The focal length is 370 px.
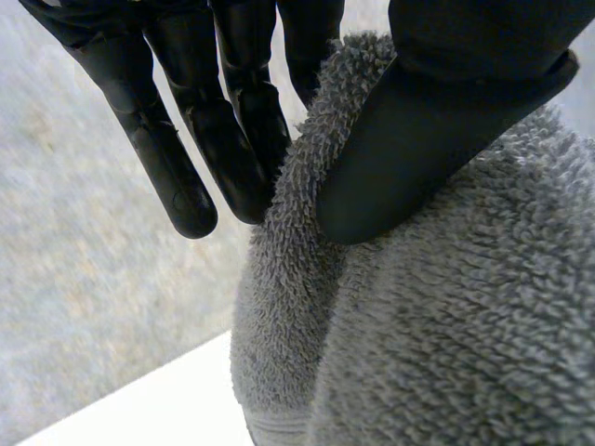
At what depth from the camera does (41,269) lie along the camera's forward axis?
0.52 meters

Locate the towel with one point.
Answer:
(446,335)

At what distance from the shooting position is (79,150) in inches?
21.05

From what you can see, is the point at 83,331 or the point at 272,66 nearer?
the point at 83,331

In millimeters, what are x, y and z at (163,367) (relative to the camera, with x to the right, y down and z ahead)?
(-218, 228, 585)

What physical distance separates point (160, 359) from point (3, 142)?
389 mm

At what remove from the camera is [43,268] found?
0.52 meters

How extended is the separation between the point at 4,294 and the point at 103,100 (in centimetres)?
31.1

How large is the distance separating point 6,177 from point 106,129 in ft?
0.48

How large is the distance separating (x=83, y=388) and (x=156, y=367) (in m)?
0.11

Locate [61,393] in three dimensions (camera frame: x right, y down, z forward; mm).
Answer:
(-352, 250, 538)

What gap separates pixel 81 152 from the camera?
53.6 centimetres

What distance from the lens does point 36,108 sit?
1.685 ft

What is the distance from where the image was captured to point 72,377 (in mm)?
543

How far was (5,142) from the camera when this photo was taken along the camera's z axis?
0.50 meters

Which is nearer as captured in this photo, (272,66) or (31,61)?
(31,61)

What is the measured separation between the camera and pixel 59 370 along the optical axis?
0.54 m
